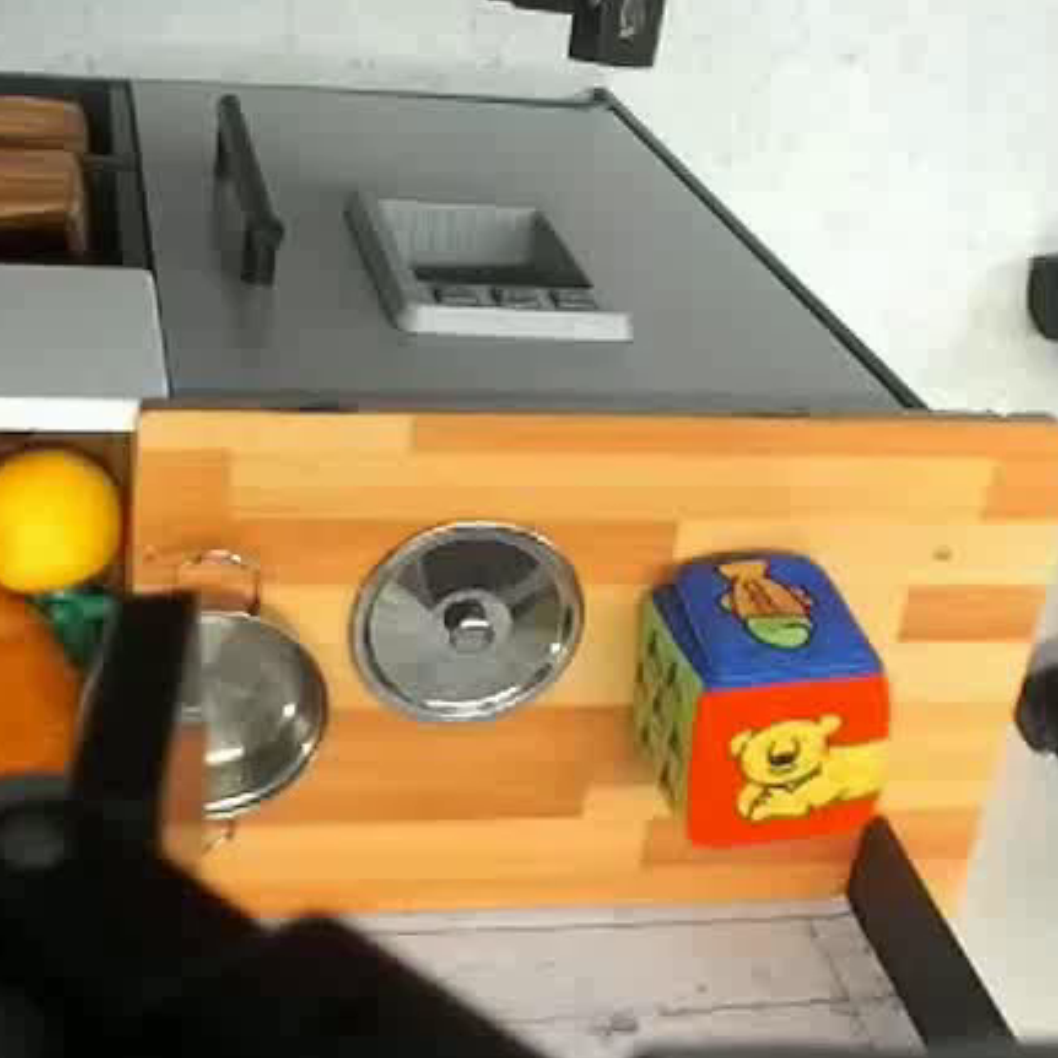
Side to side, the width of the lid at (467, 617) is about 93 mm.
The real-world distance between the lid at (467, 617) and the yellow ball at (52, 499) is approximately 171 mm.
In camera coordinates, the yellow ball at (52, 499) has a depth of 709 mm.
